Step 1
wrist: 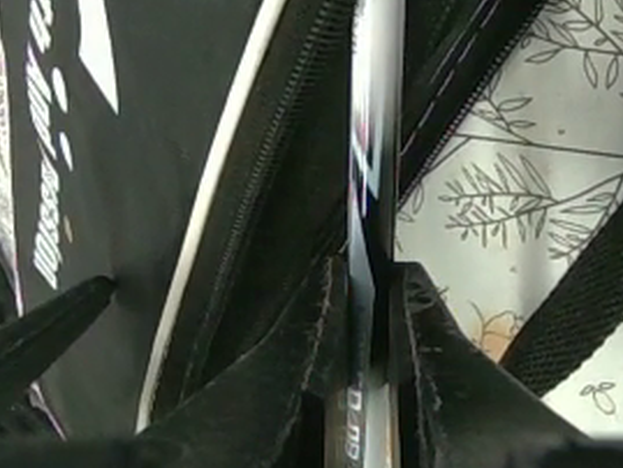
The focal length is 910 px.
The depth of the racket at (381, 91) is 12.2 cm.
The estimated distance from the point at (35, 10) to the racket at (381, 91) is 15.6 cm.
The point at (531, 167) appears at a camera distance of 17.4 cm.
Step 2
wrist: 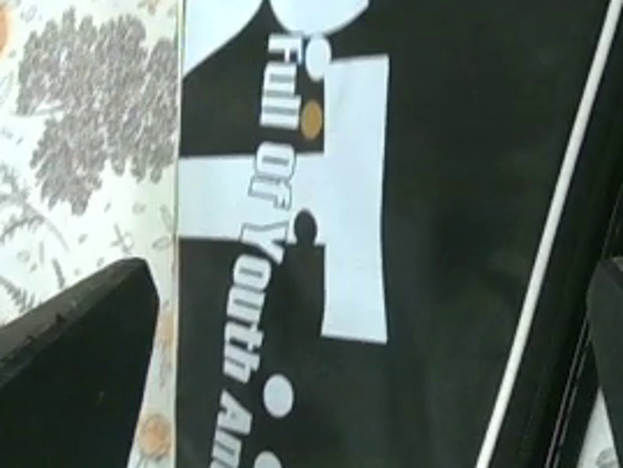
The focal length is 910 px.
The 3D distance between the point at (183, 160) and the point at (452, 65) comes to 12.2 cm.
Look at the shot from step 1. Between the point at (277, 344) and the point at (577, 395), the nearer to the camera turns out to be the point at (277, 344).
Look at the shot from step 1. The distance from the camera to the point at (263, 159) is 15.4 cm.
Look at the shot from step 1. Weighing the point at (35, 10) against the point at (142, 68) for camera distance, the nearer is the point at (142, 68).
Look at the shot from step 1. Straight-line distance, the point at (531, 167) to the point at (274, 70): 6.1 cm.
